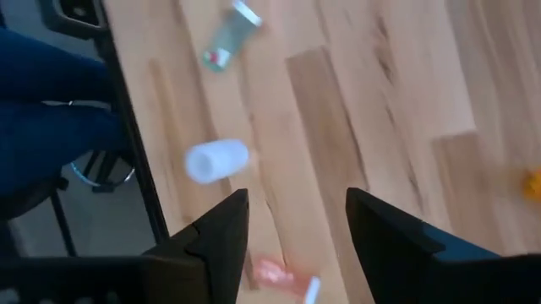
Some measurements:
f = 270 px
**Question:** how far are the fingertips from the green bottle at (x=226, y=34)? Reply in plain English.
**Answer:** Straight-line range from the fingertips to the green bottle at (x=226, y=34): 199 mm.

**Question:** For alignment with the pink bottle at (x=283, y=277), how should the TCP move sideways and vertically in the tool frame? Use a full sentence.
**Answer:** Aiming the tool tip at the pink bottle at (x=283, y=277) without moving forward requires 3 mm to the left and 161 mm down.

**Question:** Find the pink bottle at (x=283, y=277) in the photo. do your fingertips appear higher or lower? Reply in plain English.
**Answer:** The fingertips are higher in the photo.

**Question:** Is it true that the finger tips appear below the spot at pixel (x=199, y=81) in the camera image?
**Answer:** Yes.

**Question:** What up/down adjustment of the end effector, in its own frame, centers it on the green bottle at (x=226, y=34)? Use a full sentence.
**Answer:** The gripper's vertical error to the green bottle at (x=226, y=34), expressed in its own frame, is 69 mm up.

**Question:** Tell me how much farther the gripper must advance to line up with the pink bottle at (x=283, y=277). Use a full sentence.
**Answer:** The forward distance from the fingertips along the gripper's axis to the pink bottle at (x=283, y=277) is 119 mm.

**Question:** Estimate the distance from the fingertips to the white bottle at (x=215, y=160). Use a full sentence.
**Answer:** Distance from the claw tips to the white bottle at (x=215, y=160) is estimated at 119 mm.

